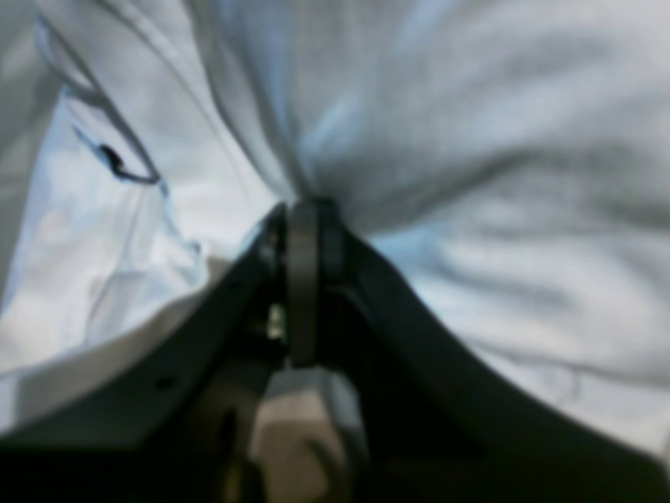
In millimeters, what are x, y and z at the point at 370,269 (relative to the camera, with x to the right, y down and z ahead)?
(8, 4, 88)

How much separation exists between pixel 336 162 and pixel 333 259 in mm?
33

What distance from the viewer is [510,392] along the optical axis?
5.8cm

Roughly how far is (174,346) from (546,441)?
57 millimetres

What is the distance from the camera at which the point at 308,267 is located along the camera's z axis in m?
0.092

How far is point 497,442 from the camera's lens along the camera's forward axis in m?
0.049

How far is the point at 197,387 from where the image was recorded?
2.25 inches

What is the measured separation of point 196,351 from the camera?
6.4 centimetres

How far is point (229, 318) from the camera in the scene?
0.073 meters

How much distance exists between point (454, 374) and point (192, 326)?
0.154 ft

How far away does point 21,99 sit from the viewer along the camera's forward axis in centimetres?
16.5

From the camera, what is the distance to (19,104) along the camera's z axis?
0.165 metres

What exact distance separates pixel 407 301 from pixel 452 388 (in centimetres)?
2.3

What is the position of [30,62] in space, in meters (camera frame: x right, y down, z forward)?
(-0.137, -0.085, 0.163)

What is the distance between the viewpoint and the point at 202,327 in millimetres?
70

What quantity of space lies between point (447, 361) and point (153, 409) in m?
0.045

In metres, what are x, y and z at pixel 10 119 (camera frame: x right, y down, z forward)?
(-0.151, -0.061, 0.167)
